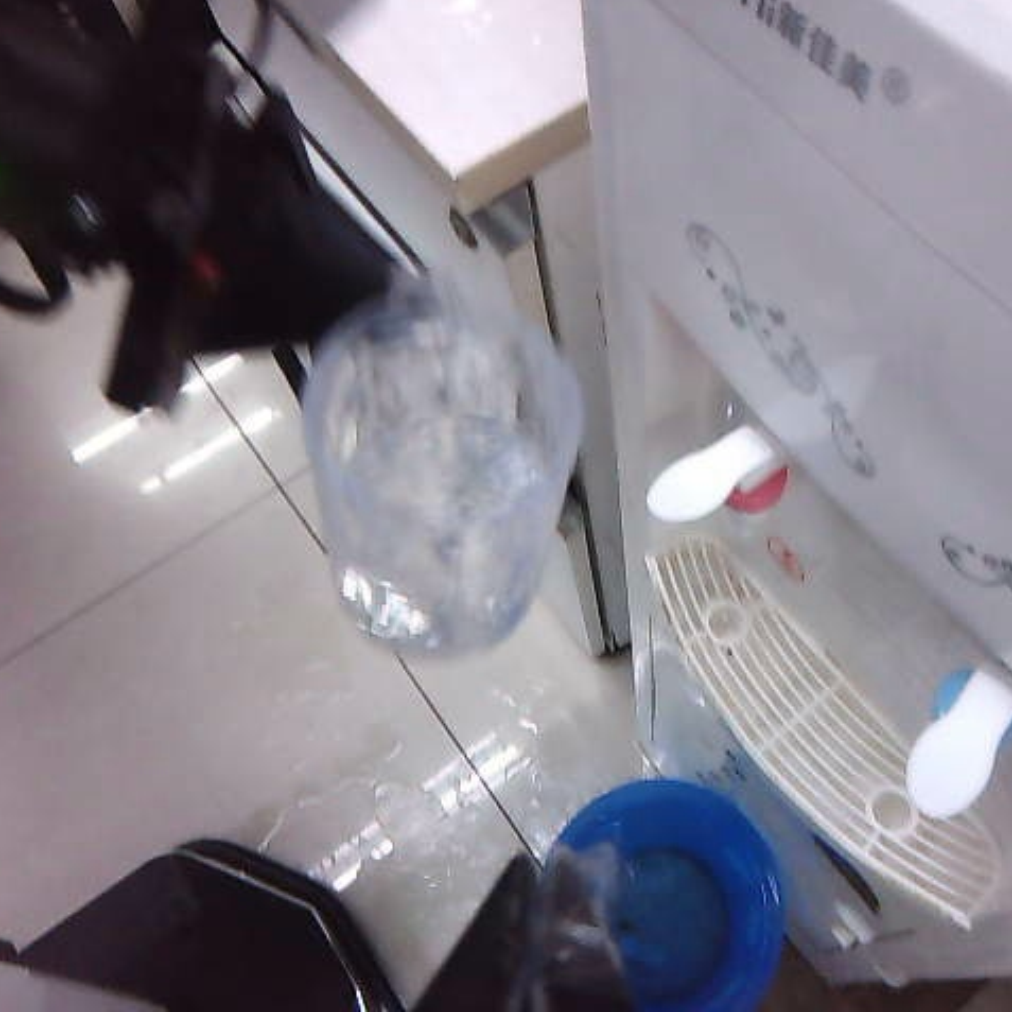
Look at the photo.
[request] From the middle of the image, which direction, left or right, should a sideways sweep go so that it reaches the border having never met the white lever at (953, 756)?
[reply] left
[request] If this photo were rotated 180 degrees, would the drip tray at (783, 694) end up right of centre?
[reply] no
